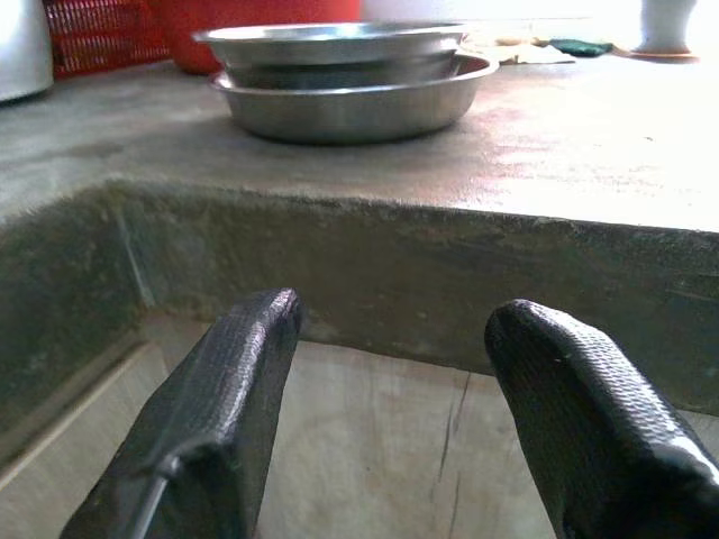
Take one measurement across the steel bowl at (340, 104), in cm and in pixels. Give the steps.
Physical span ≈ 13.2 cm
Opposite edges: (232, 113), (475, 93)
Span in the image = √((475 - 232)² + (113 - 93)²) = 244 px
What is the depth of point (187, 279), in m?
0.224
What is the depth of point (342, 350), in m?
0.244
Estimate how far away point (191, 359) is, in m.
0.070
